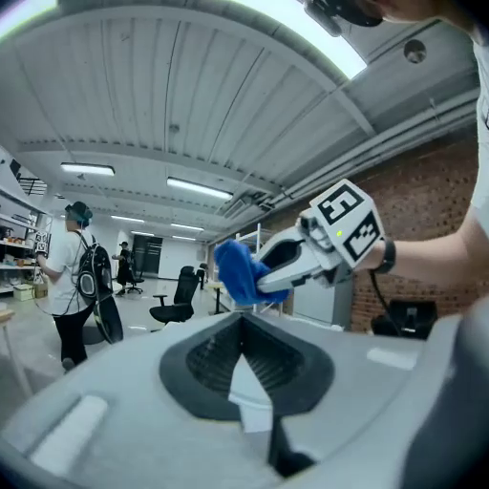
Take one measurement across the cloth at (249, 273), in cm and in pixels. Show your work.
Real size ~ 6.2 cm
Opposite edges: (228, 291), (263, 262)
Size in pixels = sqrt((263 - 228)**2 + (291 - 262)**2) = 45 px
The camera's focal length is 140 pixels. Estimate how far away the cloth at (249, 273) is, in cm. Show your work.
Depth = focal length * real size / size in pixels = 140 * 6.2 / 45 = 19.3 cm
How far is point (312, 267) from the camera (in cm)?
16.1
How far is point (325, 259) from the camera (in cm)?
15.5
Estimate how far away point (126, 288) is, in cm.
378.9
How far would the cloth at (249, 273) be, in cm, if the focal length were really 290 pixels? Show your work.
Depth = focal length * real size / size in pixels = 290 * 6.2 / 45 = 40.0 cm
